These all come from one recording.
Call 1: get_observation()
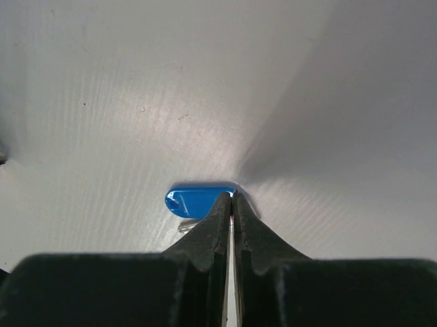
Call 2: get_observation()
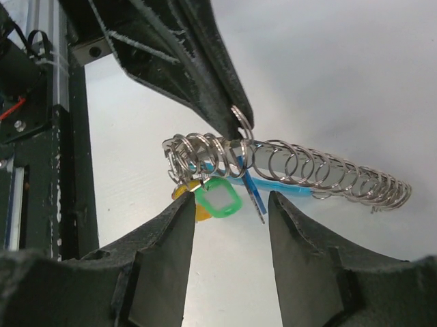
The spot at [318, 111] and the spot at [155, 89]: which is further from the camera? The spot at [318, 111]
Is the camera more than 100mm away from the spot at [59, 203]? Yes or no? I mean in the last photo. Yes
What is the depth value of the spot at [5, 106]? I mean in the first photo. 184mm
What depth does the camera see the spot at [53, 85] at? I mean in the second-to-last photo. 165mm
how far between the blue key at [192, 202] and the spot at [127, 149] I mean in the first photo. 49mm
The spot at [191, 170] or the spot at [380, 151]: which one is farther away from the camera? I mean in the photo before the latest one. The spot at [191, 170]
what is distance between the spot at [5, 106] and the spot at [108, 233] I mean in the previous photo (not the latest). 104mm
